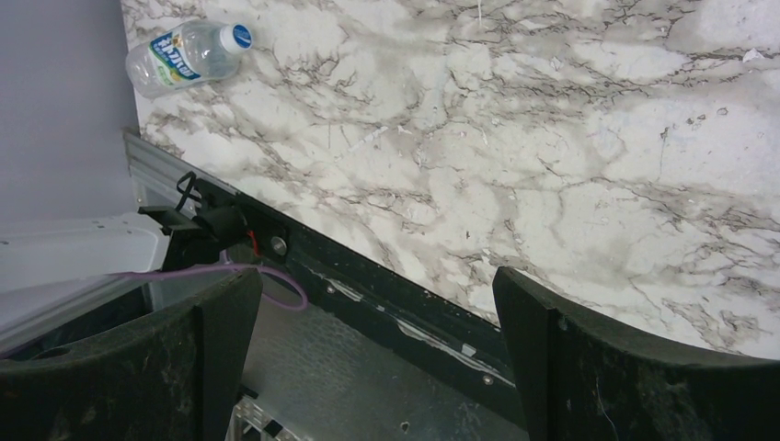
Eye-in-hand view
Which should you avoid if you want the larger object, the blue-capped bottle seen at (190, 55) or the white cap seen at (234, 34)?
The white cap.
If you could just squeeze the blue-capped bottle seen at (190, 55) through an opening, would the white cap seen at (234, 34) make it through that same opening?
Yes.
